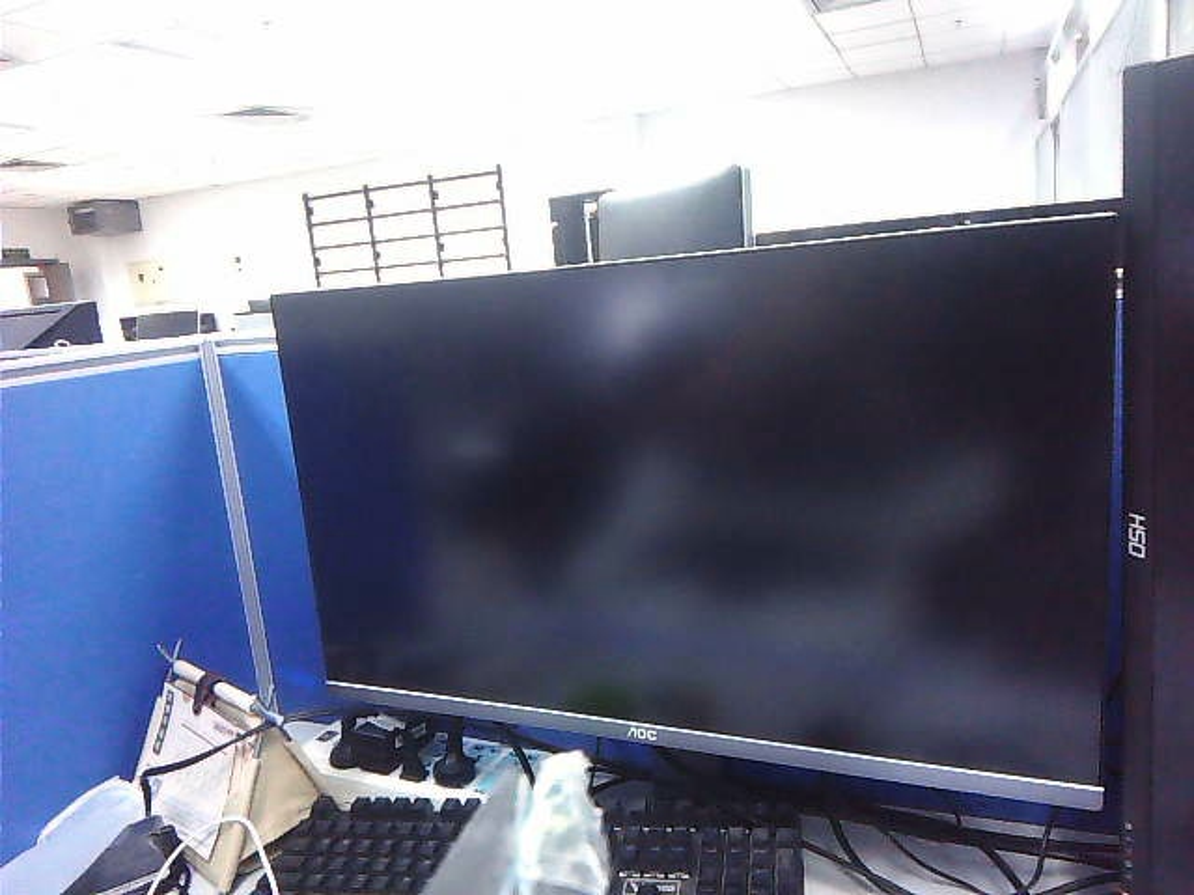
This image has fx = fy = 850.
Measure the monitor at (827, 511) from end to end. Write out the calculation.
True span: about 61.0 cm
Edge pixels: (305, 511), (1110, 511)
Span in pixels = 1110 - 305 = 805 px
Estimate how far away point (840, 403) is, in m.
0.55
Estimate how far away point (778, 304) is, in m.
0.55
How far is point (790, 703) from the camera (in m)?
0.61
